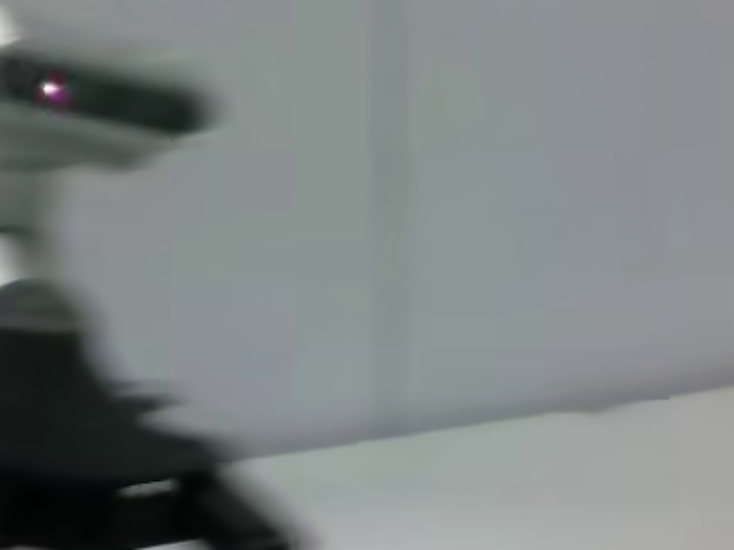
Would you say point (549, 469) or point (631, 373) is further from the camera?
point (631, 373)

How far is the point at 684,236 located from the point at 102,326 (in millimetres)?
463

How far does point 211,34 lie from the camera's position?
800 mm

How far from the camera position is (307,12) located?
818 millimetres

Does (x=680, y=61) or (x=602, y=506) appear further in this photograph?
(x=680, y=61)

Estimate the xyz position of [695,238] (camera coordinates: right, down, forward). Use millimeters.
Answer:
(262, -29, 962)

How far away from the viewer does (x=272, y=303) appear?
858mm

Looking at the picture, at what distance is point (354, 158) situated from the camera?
0.852 meters

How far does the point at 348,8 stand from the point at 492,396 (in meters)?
0.321

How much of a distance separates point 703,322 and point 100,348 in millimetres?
486

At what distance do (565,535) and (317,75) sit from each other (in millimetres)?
353

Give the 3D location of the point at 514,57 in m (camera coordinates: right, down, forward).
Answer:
(0.108, -0.161, 0.877)

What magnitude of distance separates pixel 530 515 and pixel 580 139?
313 millimetres

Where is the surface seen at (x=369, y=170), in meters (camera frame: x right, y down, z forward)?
(0.002, -0.076, 0.858)

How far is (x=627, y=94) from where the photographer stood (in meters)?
0.914

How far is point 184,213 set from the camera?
0.823 m

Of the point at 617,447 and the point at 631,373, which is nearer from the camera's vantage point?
the point at 617,447

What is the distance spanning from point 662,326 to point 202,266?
0.382m

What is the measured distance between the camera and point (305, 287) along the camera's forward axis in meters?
0.863

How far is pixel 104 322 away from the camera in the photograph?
82.3 cm

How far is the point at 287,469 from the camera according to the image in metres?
0.837
